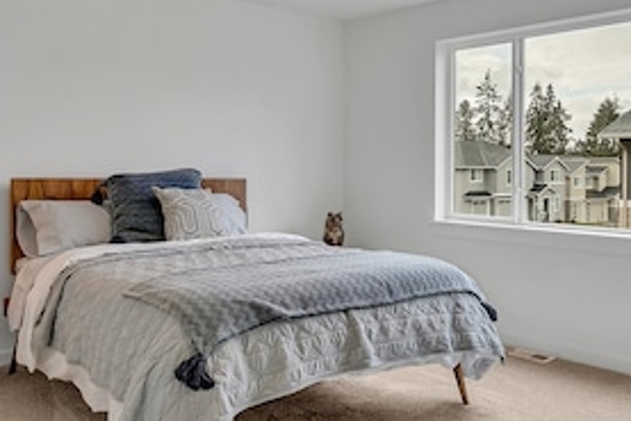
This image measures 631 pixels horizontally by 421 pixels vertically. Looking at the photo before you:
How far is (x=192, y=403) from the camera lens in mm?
2433

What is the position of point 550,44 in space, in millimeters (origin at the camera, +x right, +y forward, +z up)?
(1519, 4341, 1073)

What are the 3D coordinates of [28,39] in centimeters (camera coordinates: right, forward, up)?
(-164, 424, 99)

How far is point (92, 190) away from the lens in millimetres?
4432

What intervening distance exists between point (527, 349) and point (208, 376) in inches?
102

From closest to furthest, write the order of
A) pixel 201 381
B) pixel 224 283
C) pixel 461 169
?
pixel 201 381 → pixel 224 283 → pixel 461 169

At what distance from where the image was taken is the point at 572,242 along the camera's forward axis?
13.3 feet

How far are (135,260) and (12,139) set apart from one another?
131 cm

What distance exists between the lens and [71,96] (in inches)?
173

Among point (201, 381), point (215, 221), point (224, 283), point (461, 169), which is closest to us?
point (201, 381)

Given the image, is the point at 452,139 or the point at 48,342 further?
the point at 452,139

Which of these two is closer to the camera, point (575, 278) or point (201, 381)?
point (201, 381)

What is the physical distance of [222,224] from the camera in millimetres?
4165

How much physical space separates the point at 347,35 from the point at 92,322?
11.1 feet

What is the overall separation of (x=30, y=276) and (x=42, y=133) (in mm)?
937

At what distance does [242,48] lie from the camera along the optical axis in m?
5.10

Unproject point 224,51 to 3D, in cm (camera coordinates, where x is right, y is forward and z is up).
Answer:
(-62, 502, 113)

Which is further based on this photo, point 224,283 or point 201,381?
point 224,283

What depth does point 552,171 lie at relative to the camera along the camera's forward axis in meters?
4.34

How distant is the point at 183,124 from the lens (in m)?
4.85

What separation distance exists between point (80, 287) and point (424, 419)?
1.69m

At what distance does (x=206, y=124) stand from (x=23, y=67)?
119 cm

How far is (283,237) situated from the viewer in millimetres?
4184
